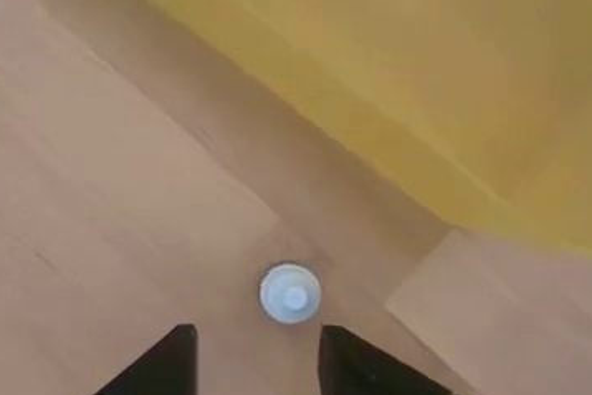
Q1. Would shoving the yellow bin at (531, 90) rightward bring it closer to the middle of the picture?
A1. no

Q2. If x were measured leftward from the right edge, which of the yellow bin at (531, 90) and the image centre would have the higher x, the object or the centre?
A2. the centre

